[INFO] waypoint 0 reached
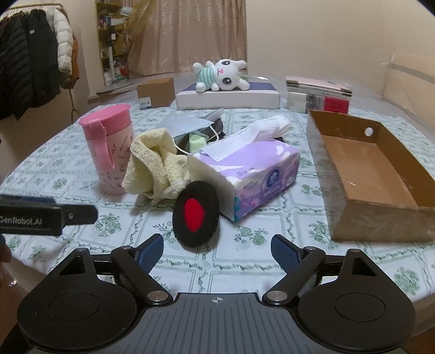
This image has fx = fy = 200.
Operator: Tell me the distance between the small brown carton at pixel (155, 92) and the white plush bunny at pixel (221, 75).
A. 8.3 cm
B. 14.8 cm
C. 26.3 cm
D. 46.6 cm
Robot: C.
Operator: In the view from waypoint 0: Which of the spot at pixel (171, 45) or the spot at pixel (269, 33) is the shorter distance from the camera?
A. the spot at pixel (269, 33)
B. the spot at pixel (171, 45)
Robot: A.
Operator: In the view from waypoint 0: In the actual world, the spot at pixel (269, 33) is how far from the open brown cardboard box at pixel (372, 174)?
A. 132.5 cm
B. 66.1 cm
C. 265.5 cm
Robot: A.
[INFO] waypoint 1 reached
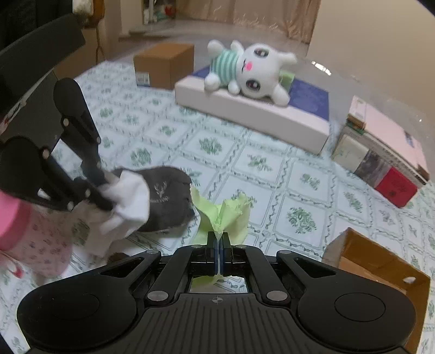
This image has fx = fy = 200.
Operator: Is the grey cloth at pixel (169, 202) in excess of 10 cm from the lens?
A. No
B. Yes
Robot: B.
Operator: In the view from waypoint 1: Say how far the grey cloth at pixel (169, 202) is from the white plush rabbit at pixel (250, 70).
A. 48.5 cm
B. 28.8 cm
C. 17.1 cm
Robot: B.
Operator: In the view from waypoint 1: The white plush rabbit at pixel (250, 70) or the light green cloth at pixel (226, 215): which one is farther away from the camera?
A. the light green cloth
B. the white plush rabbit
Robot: B.
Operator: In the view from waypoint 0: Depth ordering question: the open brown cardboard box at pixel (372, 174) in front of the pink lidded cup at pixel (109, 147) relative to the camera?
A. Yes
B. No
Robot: B.
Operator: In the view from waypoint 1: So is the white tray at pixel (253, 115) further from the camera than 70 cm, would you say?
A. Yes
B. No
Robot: B.
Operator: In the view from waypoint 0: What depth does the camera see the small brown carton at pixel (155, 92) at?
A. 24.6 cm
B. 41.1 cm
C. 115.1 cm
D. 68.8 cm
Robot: D.
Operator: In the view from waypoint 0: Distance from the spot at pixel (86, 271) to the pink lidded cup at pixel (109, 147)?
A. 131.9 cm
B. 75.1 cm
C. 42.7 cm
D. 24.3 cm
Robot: D.
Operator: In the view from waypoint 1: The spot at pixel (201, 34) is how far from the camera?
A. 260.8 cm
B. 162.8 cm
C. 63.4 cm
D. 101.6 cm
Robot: D.
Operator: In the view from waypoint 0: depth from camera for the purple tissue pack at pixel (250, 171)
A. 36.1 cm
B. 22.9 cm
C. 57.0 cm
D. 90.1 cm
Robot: B.
